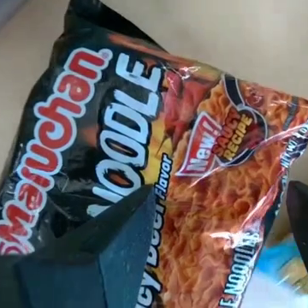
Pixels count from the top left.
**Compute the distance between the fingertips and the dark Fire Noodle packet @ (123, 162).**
about 3.9 centimetres

